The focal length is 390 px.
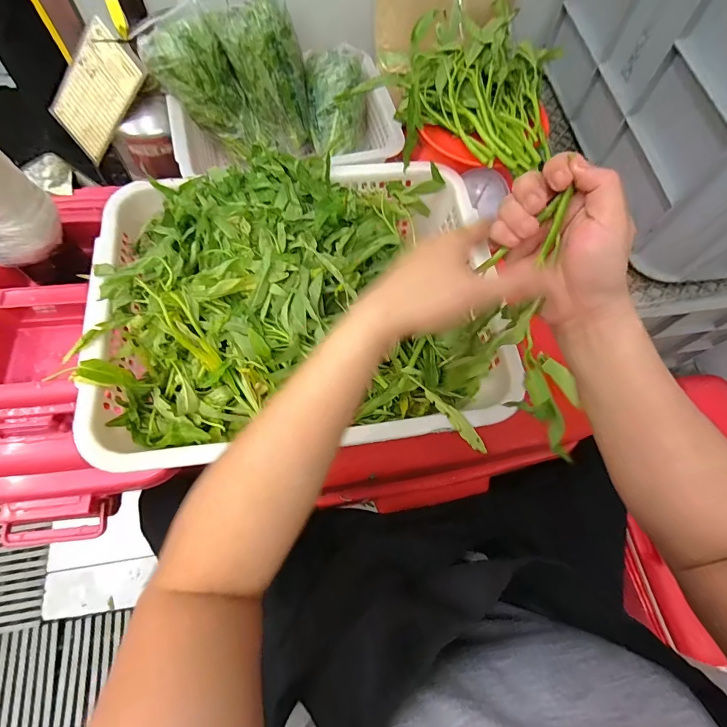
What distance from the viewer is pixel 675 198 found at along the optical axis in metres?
0.440

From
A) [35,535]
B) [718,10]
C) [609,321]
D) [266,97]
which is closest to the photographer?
[609,321]

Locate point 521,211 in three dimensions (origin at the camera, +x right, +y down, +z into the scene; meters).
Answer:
(0.106, -0.102, 0.262)

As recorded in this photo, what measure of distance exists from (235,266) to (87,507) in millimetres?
336

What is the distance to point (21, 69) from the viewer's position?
1026 millimetres

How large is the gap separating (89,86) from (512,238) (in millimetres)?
682

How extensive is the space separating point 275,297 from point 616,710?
371mm

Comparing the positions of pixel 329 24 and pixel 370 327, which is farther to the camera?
pixel 329 24

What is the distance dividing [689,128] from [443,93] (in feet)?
0.884

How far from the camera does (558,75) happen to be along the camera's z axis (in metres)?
0.622

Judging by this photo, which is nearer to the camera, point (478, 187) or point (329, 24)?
point (478, 187)

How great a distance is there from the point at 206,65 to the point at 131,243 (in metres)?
0.267

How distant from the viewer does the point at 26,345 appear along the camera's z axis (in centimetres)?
49.3

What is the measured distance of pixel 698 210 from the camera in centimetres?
43.0

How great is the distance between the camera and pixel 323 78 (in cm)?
57.1

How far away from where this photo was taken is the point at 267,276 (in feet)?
1.283

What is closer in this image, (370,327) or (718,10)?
(370,327)

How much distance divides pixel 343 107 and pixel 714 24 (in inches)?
16.75

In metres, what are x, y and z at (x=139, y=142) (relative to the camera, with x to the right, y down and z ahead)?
(-0.341, -0.337, 0.594)

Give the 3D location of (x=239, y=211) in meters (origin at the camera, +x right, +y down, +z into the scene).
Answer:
(-0.137, -0.167, 0.428)

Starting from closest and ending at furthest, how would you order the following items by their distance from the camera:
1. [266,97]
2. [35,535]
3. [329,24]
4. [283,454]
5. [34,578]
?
[283,454] < [35,535] < [266,97] < [329,24] < [34,578]

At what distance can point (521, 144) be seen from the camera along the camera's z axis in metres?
0.450

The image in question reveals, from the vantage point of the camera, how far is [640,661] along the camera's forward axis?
0.629 feet
